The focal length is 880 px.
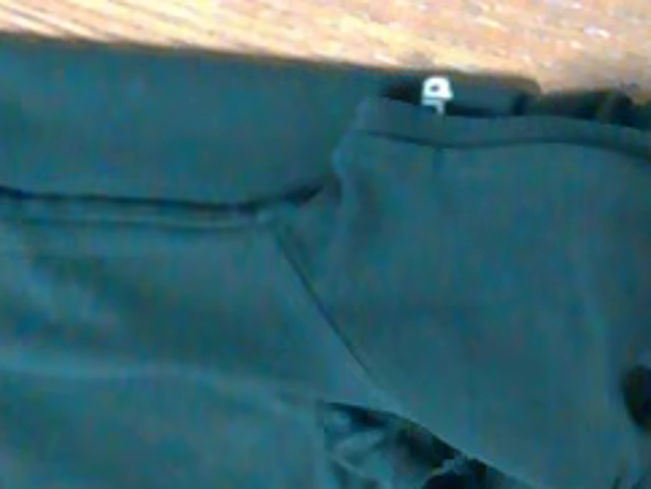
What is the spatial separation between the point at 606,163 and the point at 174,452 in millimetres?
202

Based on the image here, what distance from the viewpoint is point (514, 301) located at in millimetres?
278

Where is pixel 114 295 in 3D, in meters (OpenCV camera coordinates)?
(-0.079, 0.020, 0.347)

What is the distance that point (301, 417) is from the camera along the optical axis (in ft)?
1.10

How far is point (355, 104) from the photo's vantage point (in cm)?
34.2

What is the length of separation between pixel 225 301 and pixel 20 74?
0.459ft

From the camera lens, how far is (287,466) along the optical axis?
13.40 inches

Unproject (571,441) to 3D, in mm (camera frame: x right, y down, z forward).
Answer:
(75, 60, 256)

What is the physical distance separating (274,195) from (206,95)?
0.171 feet

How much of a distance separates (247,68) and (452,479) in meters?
0.18

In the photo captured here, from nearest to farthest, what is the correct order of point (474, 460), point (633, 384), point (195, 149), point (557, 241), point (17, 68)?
point (633, 384), point (557, 241), point (474, 460), point (195, 149), point (17, 68)

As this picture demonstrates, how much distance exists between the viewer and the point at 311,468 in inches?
13.23

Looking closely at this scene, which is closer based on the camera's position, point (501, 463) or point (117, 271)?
point (501, 463)

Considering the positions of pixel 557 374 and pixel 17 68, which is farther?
pixel 17 68

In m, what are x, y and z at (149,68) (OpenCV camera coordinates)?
(-0.069, -0.070, 0.371)

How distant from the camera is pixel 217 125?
35.9cm

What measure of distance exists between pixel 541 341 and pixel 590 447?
0.04 meters

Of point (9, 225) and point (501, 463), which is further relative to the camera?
point (9, 225)

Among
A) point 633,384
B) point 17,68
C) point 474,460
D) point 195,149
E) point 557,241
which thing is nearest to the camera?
point 633,384

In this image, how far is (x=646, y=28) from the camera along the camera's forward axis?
31.2 cm

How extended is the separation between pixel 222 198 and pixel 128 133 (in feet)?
0.17

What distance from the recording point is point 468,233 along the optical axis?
0.29 metres

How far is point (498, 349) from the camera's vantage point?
0.913 ft
